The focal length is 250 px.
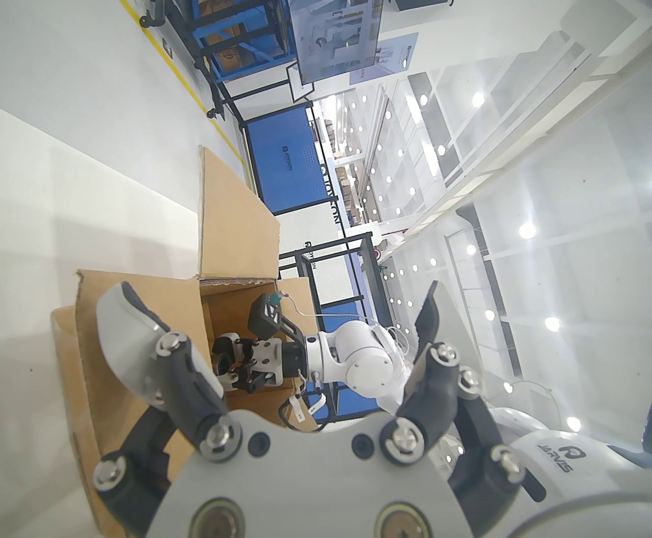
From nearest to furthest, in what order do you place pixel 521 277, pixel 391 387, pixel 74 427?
pixel 74 427, pixel 391 387, pixel 521 277

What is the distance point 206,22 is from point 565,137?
15.794 ft

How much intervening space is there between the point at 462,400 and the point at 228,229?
236 mm

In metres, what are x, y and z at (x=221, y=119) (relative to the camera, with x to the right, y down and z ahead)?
(-1.020, -1.740, 2.696)

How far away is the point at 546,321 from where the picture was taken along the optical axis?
3.77 metres

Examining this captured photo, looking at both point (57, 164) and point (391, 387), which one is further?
point (391, 387)

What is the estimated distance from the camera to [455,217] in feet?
16.38

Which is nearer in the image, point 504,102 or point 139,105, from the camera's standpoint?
point 139,105

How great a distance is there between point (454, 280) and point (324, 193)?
12.225 ft

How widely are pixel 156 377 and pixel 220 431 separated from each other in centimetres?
3.7

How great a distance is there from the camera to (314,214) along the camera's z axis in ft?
10.64

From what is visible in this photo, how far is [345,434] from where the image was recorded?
6.0 cm

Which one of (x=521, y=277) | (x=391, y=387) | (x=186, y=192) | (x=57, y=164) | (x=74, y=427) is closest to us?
(x=74, y=427)

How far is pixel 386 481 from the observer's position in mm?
52

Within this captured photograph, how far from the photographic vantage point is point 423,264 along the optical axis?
5.87m

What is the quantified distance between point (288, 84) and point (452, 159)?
336.5 cm

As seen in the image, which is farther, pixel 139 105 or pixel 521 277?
pixel 521 277

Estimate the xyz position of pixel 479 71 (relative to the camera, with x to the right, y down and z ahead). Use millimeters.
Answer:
(2654, -3183, 3579)

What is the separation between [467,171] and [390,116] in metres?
2.03

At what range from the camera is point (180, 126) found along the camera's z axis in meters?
1.75

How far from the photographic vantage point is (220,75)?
2539mm

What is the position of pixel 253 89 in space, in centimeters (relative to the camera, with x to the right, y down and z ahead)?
(-70.9, -224.6, 289.4)

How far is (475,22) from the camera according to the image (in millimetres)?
2499
